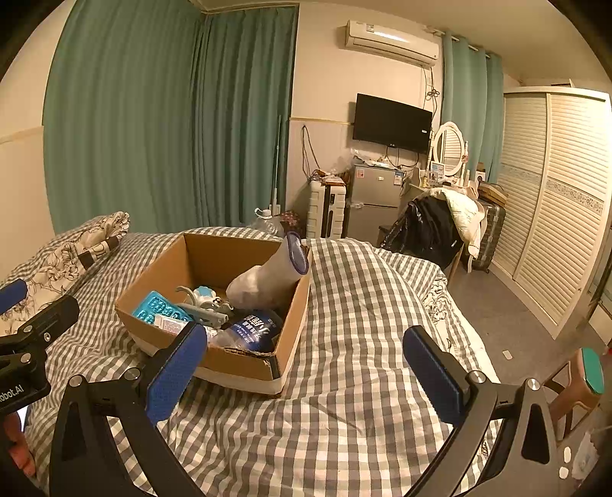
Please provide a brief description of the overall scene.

The photo shows a bedroom with an open cardboard box of assorted items resting on a checked bed. Behind the bed are green curtains, a wall-mounted television, an air conditioner and a small refrigerator. A white wardrobe with louvred doors stands on the right, and dark gripper arms are visible in the foreground.

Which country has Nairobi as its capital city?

Kenya

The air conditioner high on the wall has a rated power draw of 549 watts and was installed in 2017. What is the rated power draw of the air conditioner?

549 watts

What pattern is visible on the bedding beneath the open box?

The bedding has a checked pattern of dark and white squares.

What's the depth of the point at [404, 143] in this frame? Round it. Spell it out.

One hundred eighty centimetres

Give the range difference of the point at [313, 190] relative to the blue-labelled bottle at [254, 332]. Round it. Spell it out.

One hundred forty centimetres

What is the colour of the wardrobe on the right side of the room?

White

